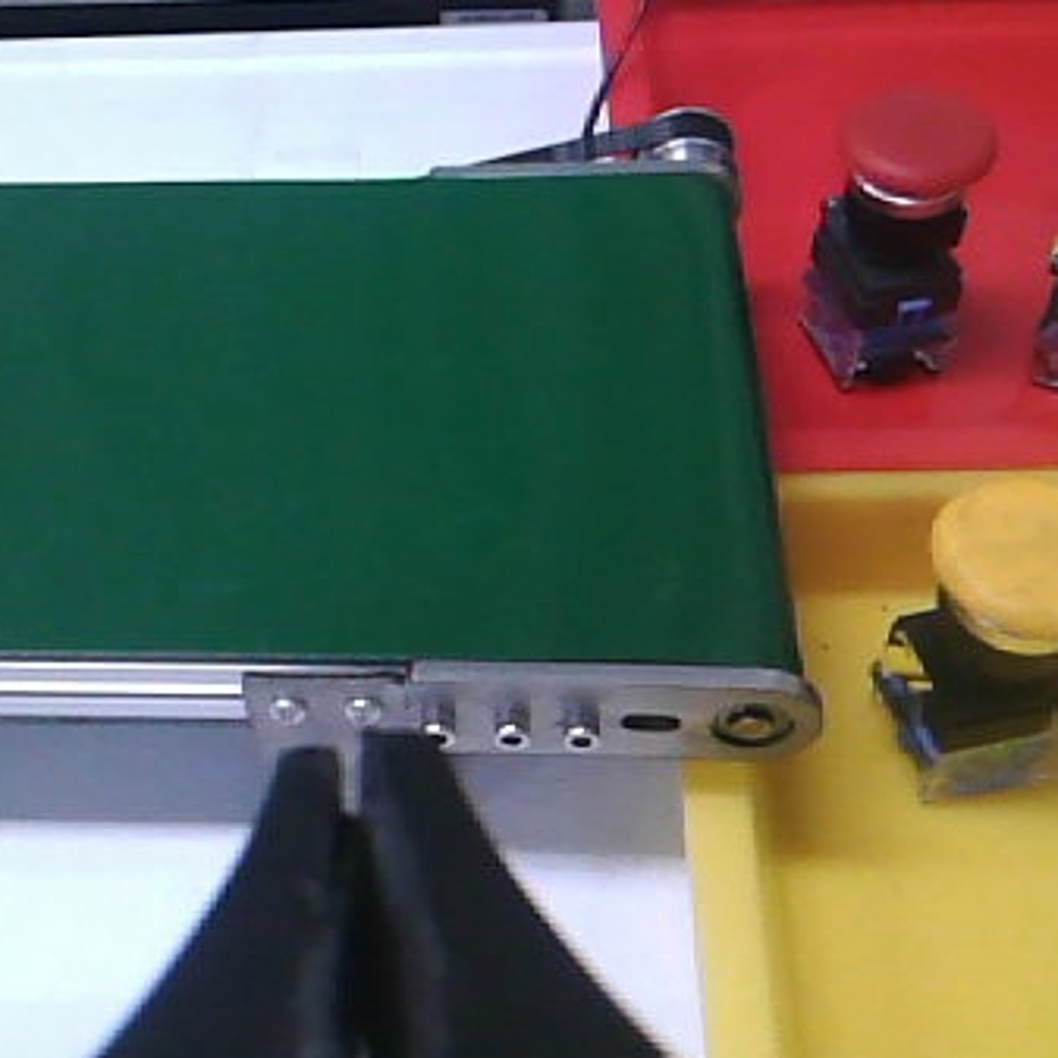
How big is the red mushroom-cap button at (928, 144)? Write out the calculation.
Physical size ≈ 3.5 cm
Endpoints: (846, 144), (996, 144)
Size in pixels = 996 − 846 = 150 px
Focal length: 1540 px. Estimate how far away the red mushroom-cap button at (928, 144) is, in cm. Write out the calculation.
Distance = focal length × physical size ÷ size in pixels = 1540 × 3.5 ÷ 150 = 35.9 cm
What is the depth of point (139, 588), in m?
0.326
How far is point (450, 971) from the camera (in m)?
0.081
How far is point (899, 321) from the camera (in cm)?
41.2
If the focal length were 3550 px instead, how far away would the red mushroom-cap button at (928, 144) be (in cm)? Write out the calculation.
Distance = focal length × physical size ÷ size in pixels = 3550 × 3.5 ÷ 150 = 82.8 cm
